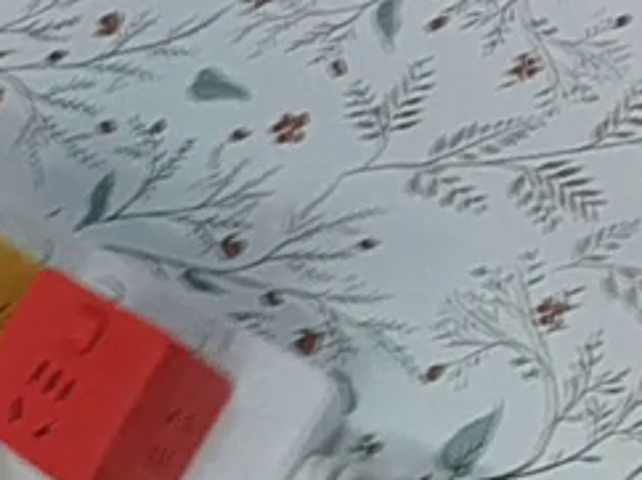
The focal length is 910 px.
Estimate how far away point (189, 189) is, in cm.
40.1
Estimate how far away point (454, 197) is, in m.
0.368
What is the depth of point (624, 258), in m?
0.340
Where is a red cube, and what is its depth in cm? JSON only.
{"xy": [96, 396], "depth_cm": 27.4}
